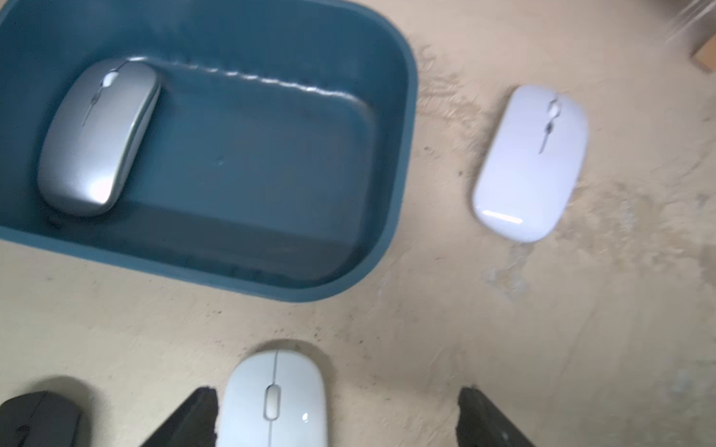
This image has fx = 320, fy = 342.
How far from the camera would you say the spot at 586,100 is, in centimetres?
approximately 26.5 cm

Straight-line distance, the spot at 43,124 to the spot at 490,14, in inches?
approximately 13.7 in

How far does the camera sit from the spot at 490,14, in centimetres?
approximately 28.3 cm

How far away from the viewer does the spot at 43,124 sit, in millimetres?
approximately 205 mm

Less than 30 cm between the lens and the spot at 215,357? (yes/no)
yes

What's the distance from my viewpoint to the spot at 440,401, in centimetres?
approximately 20.2 cm

